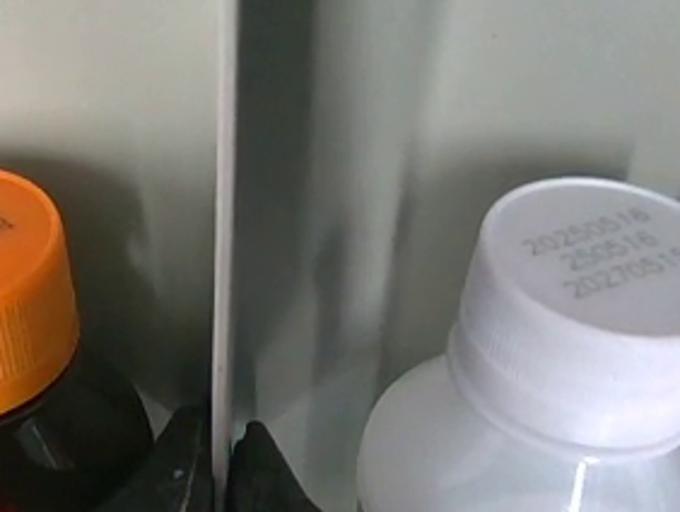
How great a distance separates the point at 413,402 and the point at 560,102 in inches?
2.01

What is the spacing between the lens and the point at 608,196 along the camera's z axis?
0.439ft

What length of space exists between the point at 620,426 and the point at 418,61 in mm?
60

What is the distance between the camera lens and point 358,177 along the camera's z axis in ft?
0.51

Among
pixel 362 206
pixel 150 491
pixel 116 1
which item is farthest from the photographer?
pixel 362 206

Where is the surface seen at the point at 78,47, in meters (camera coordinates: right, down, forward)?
(-0.038, -0.030, 0.136)

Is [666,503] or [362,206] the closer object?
[666,503]

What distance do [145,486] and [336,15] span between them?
0.07 metres

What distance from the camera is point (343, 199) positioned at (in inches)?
6.16

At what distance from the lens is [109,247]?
15.7cm

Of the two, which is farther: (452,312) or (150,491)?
(452,312)

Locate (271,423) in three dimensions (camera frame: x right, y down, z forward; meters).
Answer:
(-0.013, 0.033, 0.183)

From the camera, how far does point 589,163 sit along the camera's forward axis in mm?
157

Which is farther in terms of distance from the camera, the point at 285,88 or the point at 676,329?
the point at 285,88

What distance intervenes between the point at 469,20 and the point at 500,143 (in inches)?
0.84

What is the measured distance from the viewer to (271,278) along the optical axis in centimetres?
16.3

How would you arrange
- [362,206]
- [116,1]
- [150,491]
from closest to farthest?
[150,491], [116,1], [362,206]

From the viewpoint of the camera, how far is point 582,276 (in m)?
0.12

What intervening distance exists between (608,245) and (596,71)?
0.03 m

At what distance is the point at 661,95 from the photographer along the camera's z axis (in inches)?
5.95

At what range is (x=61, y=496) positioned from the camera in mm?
129

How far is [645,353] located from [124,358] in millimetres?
94

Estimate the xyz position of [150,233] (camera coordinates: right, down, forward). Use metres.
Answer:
(-0.031, -0.004, 0.155)
